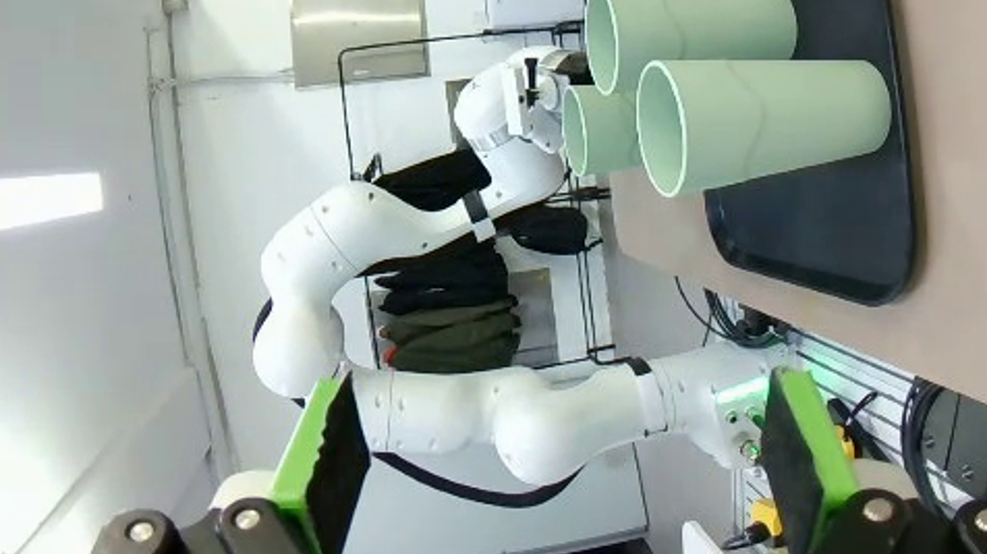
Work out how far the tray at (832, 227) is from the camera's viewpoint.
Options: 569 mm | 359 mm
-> 569 mm
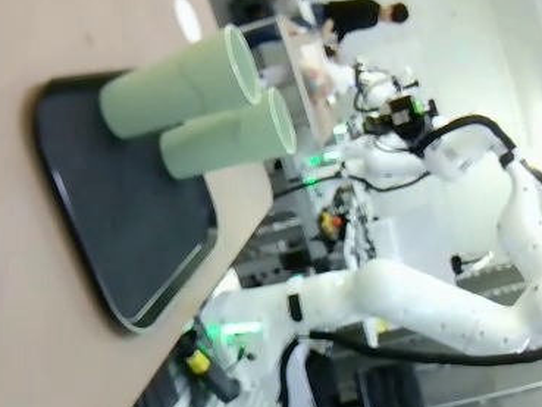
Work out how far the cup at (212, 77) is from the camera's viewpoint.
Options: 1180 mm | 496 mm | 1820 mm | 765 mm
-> 496 mm
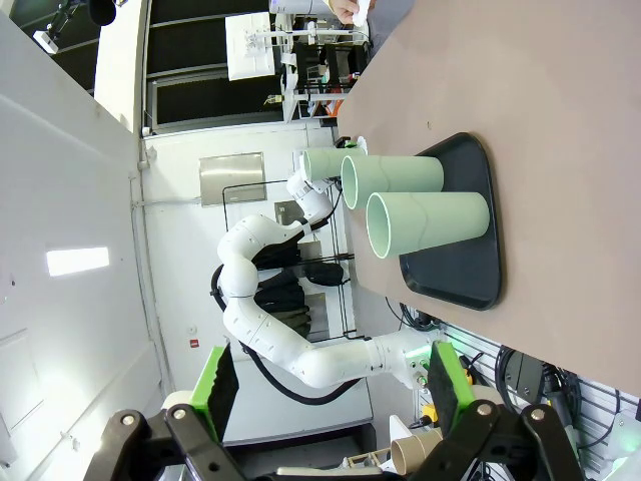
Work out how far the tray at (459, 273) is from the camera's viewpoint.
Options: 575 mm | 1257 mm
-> 575 mm
